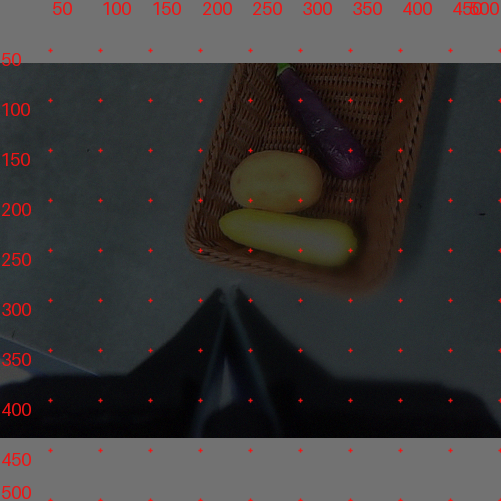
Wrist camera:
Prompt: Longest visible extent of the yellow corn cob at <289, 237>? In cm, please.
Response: 13.0

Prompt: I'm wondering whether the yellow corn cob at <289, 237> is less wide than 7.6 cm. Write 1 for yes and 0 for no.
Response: 1

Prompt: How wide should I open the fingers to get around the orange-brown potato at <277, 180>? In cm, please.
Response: 5.6

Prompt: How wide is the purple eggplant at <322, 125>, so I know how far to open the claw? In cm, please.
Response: 3.3

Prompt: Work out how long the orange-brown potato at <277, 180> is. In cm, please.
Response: 8.9

